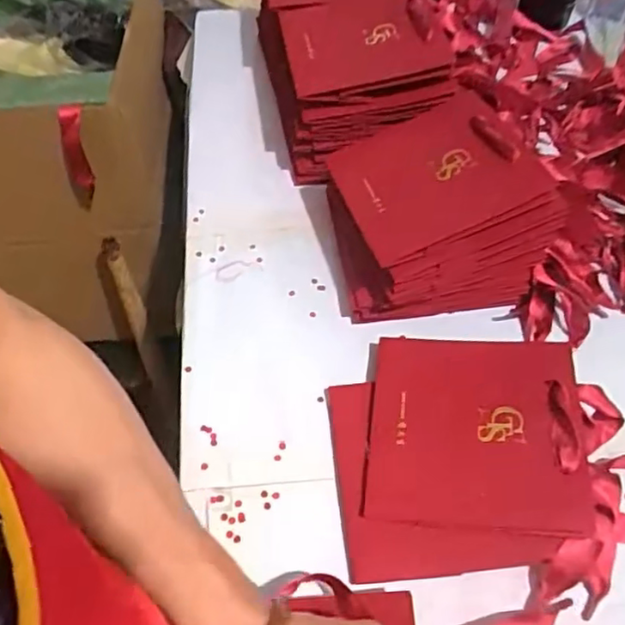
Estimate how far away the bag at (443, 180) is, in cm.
49.1
